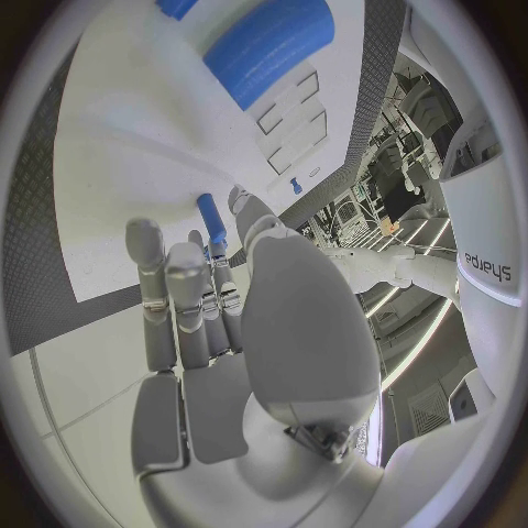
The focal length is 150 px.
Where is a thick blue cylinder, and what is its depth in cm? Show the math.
Location: (217, 231)
Endpoints: (202, 194), (221, 241)
Span in the image = √((221 − 202)² + (241 − 194)²) = 51 px
True span ≈ 4.3 cm
Distance = focal length × true span / span in the image = 150 × 4.3 / 51 = 12.6 cm
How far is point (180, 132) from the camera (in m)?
0.074
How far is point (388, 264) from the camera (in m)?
0.345
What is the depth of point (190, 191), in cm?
12.0
